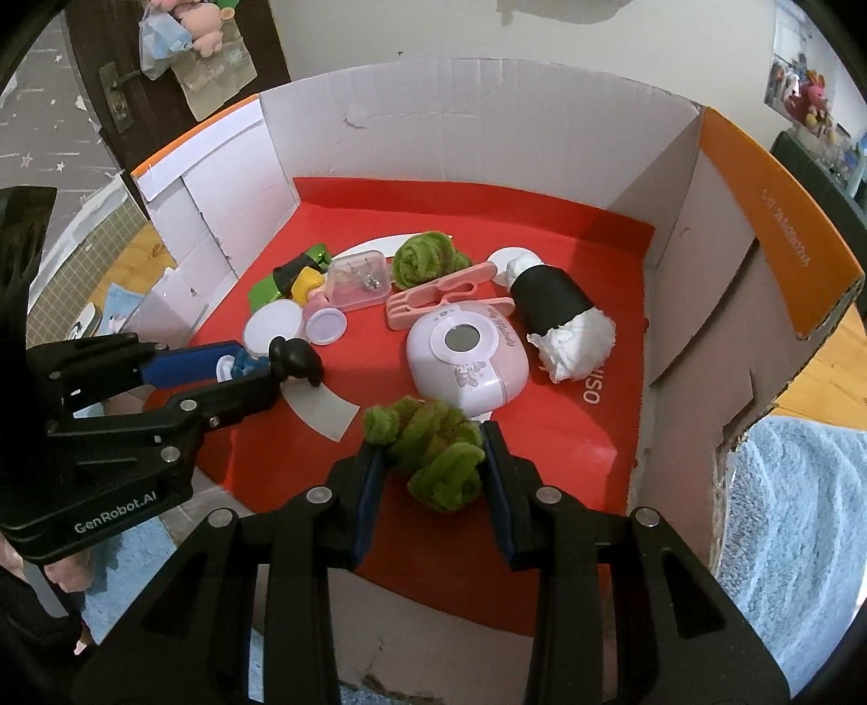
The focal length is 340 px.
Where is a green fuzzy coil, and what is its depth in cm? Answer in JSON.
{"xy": [428, 255], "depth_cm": 16.1}
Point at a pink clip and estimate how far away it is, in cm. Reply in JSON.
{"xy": [405, 307], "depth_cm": 15.9}
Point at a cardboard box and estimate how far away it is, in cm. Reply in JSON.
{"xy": [715, 302], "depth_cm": 9.1}
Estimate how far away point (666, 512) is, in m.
0.087
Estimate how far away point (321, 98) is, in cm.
16.3
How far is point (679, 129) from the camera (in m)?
0.105
